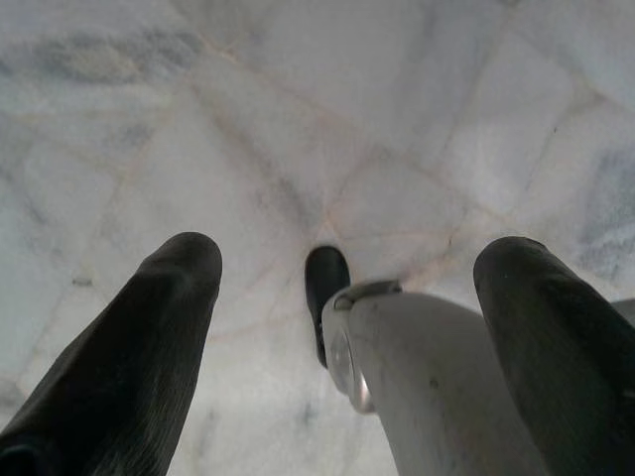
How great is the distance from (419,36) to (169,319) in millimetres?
641

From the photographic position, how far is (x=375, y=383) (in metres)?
0.192

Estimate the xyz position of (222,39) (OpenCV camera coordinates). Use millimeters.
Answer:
(-145, -292, 590)

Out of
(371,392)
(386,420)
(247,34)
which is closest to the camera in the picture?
(386,420)

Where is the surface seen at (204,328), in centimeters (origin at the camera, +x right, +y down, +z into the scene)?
(-2.6, 2.0, 8.9)

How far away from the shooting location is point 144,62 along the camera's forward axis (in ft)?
1.937

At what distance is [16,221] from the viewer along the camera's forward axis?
60.0cm

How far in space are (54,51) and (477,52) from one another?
627 millimetres

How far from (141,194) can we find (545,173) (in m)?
0.614

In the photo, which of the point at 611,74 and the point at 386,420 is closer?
the point at 386,420

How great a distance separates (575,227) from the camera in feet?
2.072

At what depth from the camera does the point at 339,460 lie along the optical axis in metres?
0.623

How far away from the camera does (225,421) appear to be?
618 mm

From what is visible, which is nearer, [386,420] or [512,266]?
[512,266]

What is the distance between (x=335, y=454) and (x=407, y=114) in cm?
53.0

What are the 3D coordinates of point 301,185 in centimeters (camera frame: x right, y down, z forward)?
(-3.0, -7.8, 60.5)

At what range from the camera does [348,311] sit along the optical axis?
0.919 feet

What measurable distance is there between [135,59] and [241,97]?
6.50 inches

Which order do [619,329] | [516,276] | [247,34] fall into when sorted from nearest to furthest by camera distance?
1. [619,329]
2. [516,276]
3. [247,34]

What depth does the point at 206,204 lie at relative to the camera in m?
0.603

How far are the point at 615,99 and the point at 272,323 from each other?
0.629 m

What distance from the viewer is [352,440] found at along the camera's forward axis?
0.621 metres
